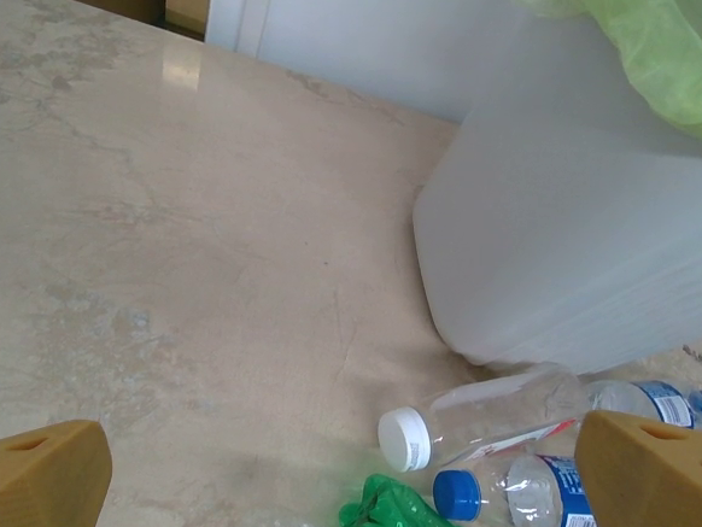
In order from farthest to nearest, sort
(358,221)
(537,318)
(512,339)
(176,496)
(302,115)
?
(302,115) > (358,221) > (512,339) > (537,318) > (176,496)

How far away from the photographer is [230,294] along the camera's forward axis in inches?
14.48

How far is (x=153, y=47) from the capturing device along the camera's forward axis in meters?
0.489

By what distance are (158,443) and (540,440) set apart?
0.273 metres

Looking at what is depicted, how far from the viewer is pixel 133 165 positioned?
0.399m

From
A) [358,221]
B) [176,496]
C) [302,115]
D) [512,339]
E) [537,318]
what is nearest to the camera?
[176,496]

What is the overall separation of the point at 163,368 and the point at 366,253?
204mm

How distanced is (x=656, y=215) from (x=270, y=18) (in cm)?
46.0

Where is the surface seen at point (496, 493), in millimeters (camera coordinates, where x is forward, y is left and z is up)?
(330, -102, -161)

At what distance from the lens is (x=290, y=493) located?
306mm

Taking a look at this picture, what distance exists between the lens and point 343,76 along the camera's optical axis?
1.917 ft

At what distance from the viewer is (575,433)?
40.0cm

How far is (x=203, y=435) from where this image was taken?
0.306 meters

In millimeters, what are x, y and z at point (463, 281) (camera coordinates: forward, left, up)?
(367, -87, -14)

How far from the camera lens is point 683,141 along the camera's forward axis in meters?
0.207

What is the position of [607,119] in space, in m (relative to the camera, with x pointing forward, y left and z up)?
(0.242, -0.131, 0.073)

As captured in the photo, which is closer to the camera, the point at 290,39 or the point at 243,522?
the point at 243,522

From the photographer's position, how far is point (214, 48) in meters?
0.522

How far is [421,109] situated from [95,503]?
0.601 metres

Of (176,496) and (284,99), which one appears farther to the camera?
(284,99)

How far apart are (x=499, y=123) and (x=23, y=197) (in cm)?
36.0

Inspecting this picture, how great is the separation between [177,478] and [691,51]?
0.335 m

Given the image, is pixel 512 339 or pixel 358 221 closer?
pixel 512 339
